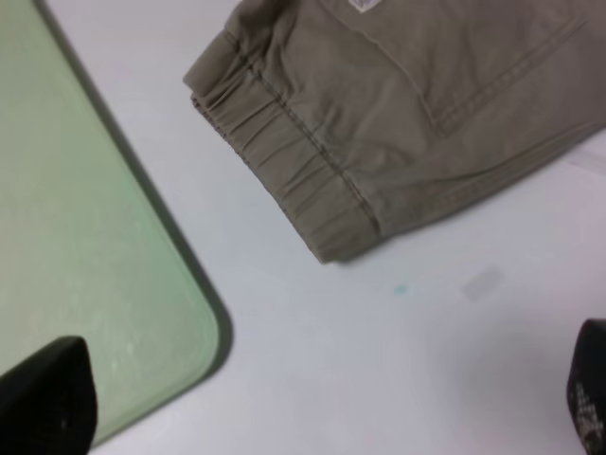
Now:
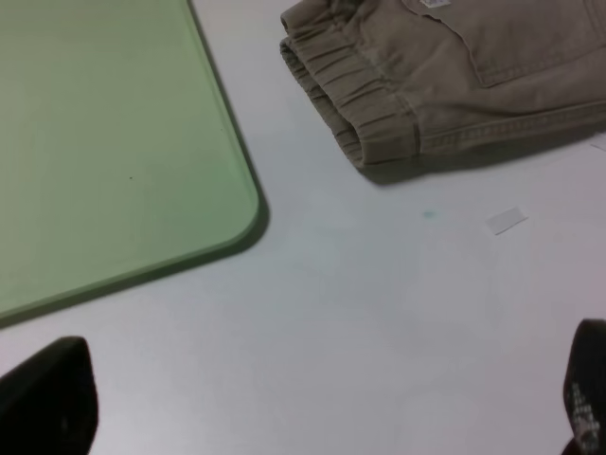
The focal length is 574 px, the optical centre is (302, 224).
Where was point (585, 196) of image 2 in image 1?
[566, 239]
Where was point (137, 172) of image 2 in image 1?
[75, 304]
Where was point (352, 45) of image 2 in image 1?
[279, 98]
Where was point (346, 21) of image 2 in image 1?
[263, 57]
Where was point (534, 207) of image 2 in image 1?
[512, 263]
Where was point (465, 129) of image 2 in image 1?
[428, 202]
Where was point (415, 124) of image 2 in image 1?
[371, 217]
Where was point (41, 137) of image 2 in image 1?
out of view
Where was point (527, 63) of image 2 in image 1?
[489, 83]
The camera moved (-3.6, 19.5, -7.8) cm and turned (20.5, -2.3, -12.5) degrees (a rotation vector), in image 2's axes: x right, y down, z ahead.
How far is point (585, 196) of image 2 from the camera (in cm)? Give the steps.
Same point in image 1: (566, 239)
Lens distortion: small
Corrected for the turn = (566, 239) rotated by (-20.5, 2.3, 12.5) degrees = (588, 526)
Parallax in y = 526 − 196 = 330 px
Pixels from centre = 526 − 224 = 302 px
Depth = (focal length × move down − pixels from centre × move ahead) / parallax = (574 × 19.5 − 302 × (-7.8)) / 330 = (11193 − (-2355.6)) / 330 = 13548.6 / 330 = 41.1 cm
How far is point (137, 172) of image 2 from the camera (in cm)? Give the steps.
Same point in image 1: (75, 304)
Lens distortion: small
Corrected for the turn = (75, 304) rotated by (-20.5, 2.3, 12.5) degrees = (42, 473)
Parallax in y = 473 − 172 = 301 px
Pixels from centre = 473 − 224 = 249 px
Depth = (focal length × move down − pixels from centre × move ahead) / parallax = (574 × 19.5 − 249 × (-7.8)) / 301 = (11193 − (-1942.2)) / 301 = 13135.2 / 301 = 43.6 cm
